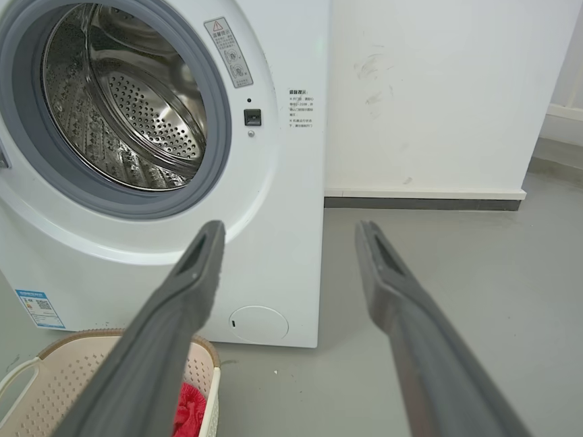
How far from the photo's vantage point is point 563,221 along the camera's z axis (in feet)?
3.515

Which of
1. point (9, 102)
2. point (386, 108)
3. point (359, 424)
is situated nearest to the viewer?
point (9, 102)

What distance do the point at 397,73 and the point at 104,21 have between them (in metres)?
0.750

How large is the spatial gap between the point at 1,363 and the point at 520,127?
56.67 inches

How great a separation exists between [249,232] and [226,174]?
9.7cm

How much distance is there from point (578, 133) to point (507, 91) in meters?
0.820

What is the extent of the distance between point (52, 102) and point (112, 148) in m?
0.254

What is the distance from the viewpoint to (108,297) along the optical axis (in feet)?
2.049

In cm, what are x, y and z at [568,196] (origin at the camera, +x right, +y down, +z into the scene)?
(99.7, -7.9, 119.9)

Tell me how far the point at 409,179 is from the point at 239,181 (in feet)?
2.484

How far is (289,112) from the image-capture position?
414 millimetres

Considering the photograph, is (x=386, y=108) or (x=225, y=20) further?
(x=386, y=108)

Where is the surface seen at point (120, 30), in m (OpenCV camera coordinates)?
(-0.390, -0.428, 0.732)

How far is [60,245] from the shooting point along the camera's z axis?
0.562 meters

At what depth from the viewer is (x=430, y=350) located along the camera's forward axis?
7.1 centimetres

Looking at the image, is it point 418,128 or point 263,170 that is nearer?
point 263,170

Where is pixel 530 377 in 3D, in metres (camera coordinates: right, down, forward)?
(0.455, 0.305, 0.638)

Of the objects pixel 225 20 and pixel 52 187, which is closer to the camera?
pixel 225 20

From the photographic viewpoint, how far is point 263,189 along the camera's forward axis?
488mm

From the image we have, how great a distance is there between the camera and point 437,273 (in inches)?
34.95

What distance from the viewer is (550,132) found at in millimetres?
1482

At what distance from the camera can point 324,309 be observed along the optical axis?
788mm

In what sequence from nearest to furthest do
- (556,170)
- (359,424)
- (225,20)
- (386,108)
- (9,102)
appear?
(225,20) → (9,102) → (359,424) → (386,108) → (556,170)
